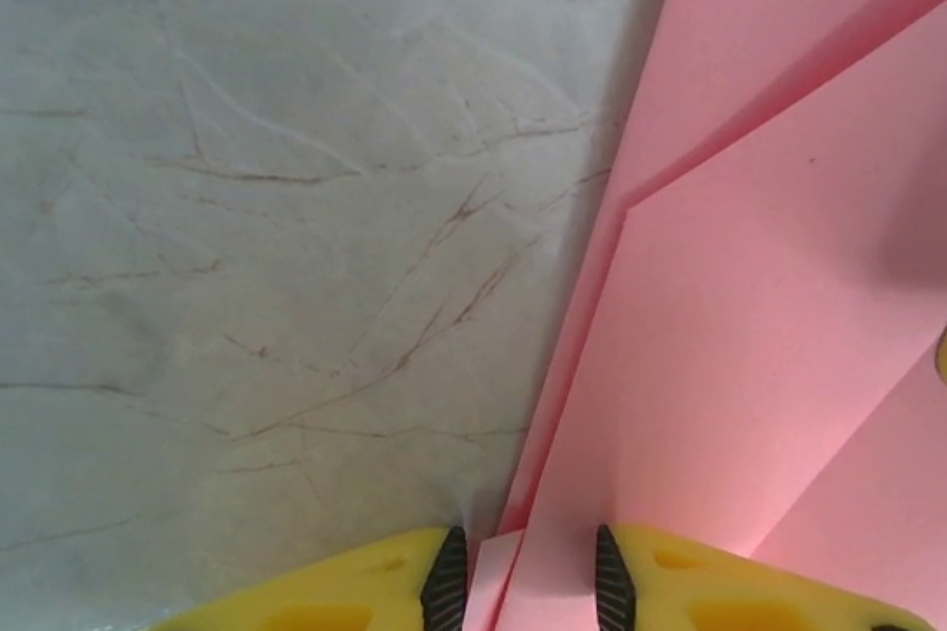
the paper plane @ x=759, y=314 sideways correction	1.2in to the right.
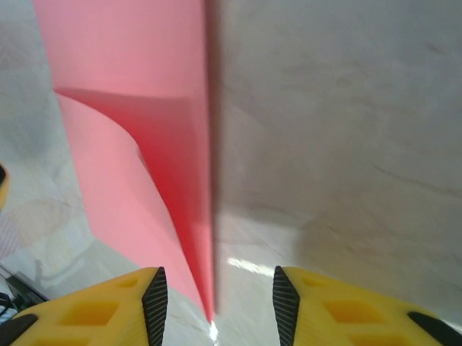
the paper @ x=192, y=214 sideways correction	0.4in to the left.
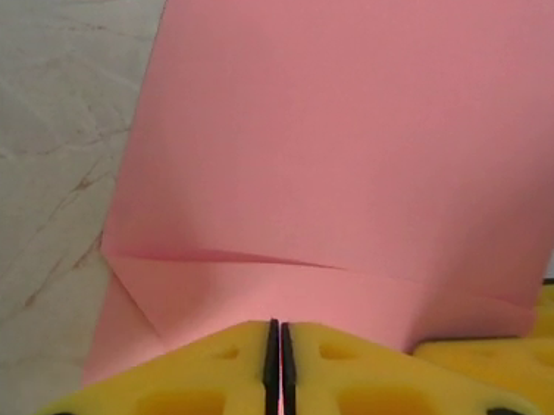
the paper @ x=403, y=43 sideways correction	1.0in to the right.
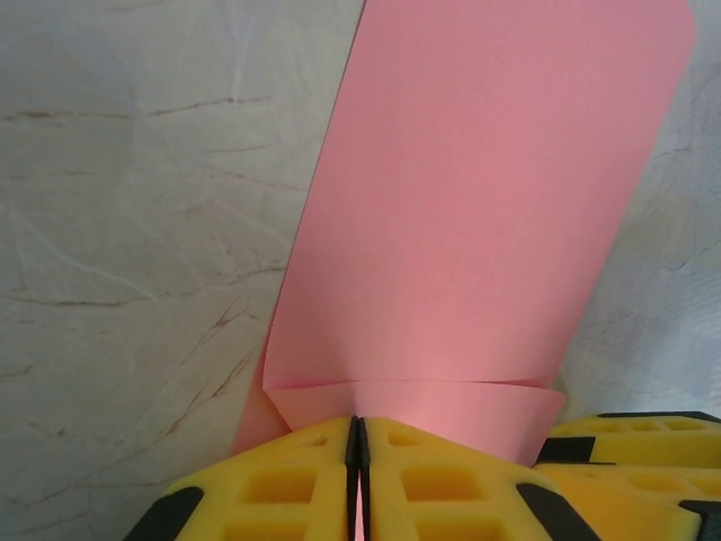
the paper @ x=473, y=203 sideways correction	1.0in to the right.
